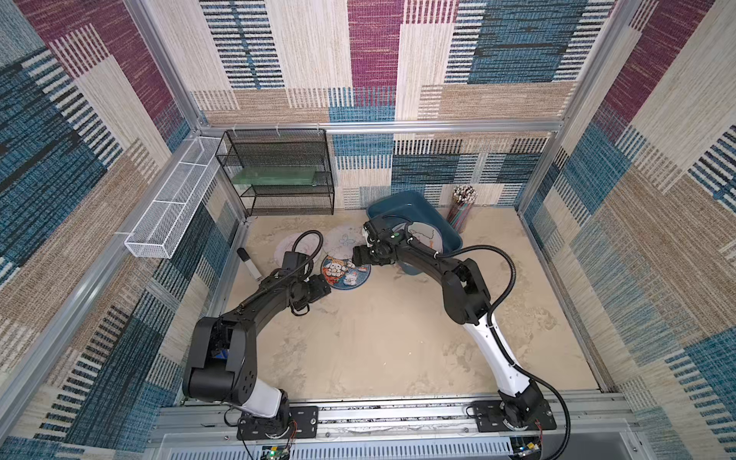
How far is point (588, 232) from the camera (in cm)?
89.2
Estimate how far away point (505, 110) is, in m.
0.943
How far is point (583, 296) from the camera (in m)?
0.927
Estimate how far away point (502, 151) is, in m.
1.065
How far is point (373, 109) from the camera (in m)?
0.934
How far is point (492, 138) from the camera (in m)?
1.026
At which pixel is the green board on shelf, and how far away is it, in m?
(250, 176), 1.002 m
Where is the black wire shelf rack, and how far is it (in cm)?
(276, 174), 102.7 cm
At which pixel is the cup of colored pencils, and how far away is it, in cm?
(464, 195), 102.7 cm
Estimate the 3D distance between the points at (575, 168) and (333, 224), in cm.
87.1
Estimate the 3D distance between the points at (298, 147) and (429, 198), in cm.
56.5
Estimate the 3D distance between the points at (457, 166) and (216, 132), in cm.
85.9
